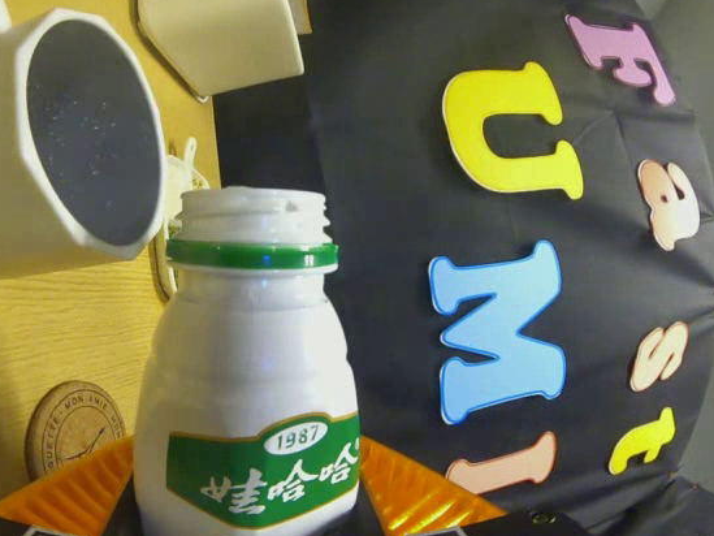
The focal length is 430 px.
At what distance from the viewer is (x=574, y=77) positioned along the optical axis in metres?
0.87

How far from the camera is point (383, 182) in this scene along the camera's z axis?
0.80 metres

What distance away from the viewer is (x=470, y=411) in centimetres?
78.7

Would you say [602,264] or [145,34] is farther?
[602,264]

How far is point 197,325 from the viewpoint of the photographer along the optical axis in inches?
3.22

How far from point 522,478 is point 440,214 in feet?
2.22

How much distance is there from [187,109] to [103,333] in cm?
44.3

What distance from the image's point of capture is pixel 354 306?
78.0cm

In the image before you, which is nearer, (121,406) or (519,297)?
(121,406)

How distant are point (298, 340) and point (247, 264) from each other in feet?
0.07

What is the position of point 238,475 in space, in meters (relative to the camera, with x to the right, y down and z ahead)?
(-0.022, 0.049, 0.076)

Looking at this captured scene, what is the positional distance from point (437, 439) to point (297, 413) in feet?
2.63

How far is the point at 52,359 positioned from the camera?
0.20 meters

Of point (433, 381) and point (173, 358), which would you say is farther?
point (433, 381)

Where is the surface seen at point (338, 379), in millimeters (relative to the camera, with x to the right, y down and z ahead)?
(-3, 28, 93)

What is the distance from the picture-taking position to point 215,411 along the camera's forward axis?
7.7cm

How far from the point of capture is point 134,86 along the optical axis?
0.437 feet
